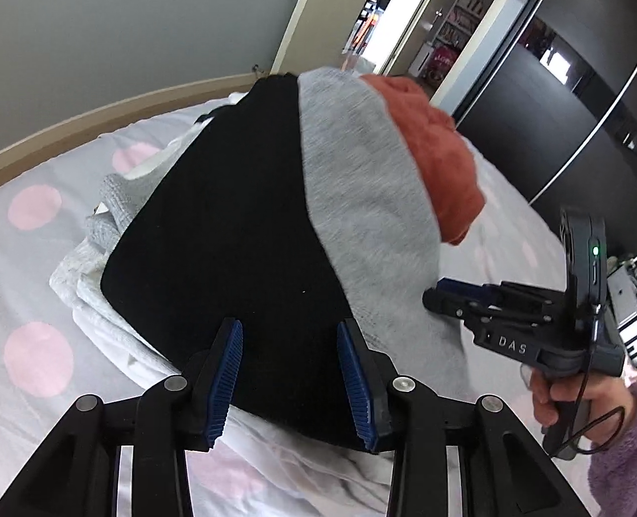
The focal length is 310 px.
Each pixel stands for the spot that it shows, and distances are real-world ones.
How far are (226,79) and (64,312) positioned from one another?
64.53 inches

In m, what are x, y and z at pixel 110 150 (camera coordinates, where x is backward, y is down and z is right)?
(-0.316, -0.143, -0.273)

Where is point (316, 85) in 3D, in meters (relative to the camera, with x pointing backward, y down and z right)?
(-0.185, -0.118, 0.001)

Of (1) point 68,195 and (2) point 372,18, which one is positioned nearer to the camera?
(1) point 68,195

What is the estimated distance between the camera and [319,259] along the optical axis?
0.15 metres

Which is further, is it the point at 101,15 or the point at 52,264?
the point at 101,15

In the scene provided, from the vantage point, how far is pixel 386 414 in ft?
0.22

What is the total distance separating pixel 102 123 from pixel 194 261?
1361 millimetres

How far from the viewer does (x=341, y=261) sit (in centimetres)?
16.4

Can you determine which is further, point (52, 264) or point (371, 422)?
point (52, 264)

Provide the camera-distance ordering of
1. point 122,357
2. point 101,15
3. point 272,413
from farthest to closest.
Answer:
point 101,15 → point 122,357 → point 272,413

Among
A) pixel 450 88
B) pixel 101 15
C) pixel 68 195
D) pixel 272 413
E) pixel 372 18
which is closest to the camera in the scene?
pixel 272 413

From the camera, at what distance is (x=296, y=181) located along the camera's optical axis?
16.3 centimetres

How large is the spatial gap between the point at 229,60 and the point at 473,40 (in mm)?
1594

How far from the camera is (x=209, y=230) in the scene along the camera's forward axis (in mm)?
133

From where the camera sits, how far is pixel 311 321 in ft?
0.41

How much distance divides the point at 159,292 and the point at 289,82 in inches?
6.32

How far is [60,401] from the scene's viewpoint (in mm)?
158

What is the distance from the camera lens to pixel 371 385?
78mm

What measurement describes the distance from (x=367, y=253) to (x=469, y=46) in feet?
7.15

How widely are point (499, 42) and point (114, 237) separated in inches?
89.81

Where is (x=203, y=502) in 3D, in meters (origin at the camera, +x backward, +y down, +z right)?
(-0.171, 0.196, -0.084)

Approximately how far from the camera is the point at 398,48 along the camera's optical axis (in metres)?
3.09
